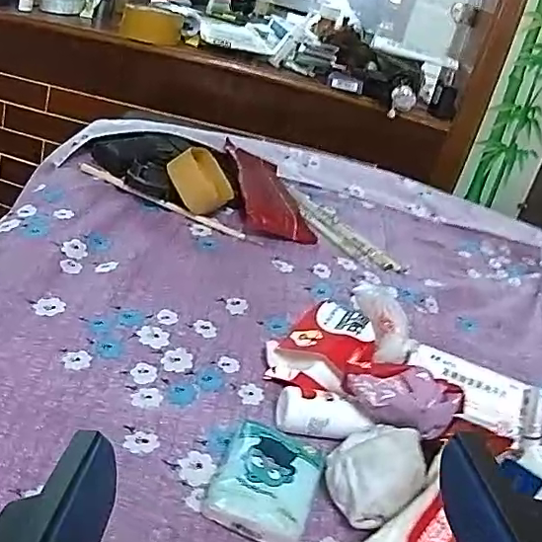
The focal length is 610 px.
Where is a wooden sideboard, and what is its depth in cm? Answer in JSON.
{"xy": [177, 83], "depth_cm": 95.6}
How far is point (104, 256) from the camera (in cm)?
50.3
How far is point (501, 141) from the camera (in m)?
1.149
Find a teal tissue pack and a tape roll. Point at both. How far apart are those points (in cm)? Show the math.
Teal tissue pack: pixel (263, 483), depth ≈ 31.6 cm
Tape roll: pixel (198, 179), depth ≈ 58.9 cm
Gap in the image plane ≈ 22.2 cm
Depth gap = 58.9 - 31.6 = 27.3 cm
Distance = sqrt(gap in the image plane^2 + depth gap^2) = sqrt(22.2^2 + 27.3^2) = 35.2 cm
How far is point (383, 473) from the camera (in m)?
0.319
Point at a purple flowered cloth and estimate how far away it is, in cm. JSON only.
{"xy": [98, 359], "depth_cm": 39.2}
